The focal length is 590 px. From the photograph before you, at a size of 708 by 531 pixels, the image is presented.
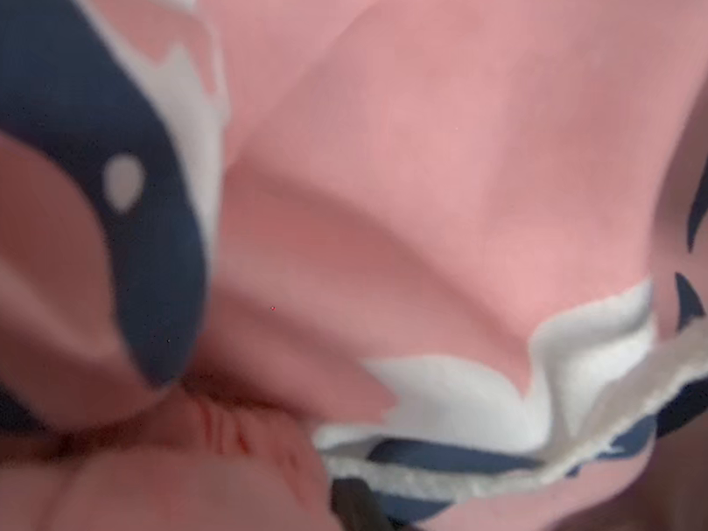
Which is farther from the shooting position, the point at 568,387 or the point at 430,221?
the point at 568,387

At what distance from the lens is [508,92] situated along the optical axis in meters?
0.092

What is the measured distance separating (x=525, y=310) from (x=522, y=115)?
3.4 cm

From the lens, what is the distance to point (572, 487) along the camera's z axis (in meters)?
0.137

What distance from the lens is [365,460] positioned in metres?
0.110

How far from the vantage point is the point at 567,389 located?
0.124 meters

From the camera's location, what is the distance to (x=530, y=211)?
0.102 metres

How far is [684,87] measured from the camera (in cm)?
10.0

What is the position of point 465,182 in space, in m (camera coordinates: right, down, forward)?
(0.017, -0.013, 0.094)

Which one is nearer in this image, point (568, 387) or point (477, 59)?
point (477, 59)

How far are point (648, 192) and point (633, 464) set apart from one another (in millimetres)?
64

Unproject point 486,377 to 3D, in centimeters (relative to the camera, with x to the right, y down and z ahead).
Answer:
(2.2, 1.7, 10.9)

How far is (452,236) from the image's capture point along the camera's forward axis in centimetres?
9.7

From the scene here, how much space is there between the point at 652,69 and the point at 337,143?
5.3 centimetres

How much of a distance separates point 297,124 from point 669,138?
6.4 cm

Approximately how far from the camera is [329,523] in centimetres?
8.3

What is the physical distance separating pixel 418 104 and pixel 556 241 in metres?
0.036

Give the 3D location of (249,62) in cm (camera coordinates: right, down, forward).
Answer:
(-1.4, -2.5, 7.4)

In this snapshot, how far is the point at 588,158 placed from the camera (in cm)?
10.1

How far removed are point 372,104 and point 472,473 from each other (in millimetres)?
72
